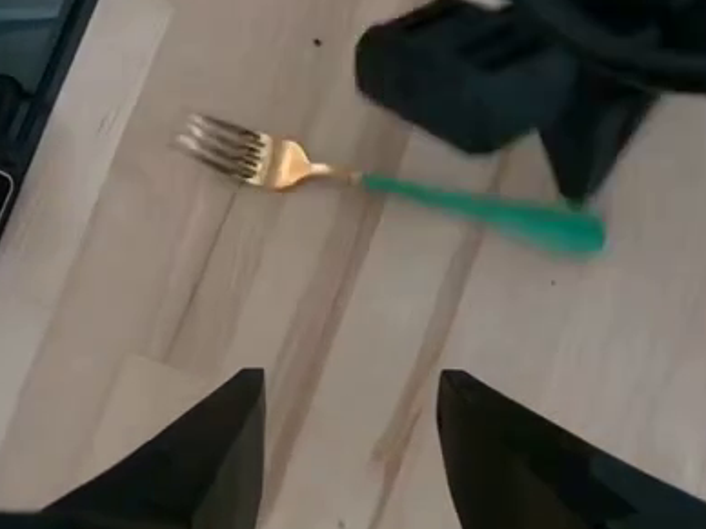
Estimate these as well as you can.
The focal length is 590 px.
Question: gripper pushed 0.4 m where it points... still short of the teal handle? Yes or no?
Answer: No

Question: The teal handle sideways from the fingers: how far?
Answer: Right: 0.108 m

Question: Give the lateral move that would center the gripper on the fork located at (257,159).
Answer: Left: 0.032 m

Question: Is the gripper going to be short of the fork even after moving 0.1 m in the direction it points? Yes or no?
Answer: Yes

